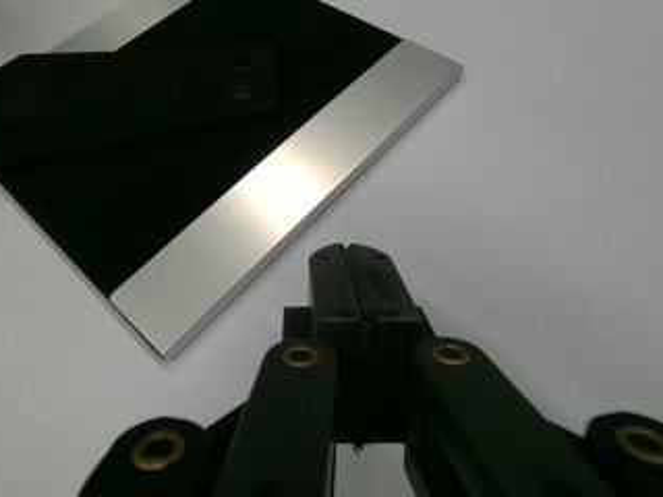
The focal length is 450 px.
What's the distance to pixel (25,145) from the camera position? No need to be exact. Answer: 17 cm
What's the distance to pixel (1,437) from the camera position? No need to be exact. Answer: 13 cm
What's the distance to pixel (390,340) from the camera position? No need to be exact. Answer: 8 cm
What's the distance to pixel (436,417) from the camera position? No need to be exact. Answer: 6 cm
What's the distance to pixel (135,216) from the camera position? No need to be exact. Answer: 16 cm
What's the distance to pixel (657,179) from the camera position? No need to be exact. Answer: 16 cm
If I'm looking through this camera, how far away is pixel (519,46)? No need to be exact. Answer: 20 cm
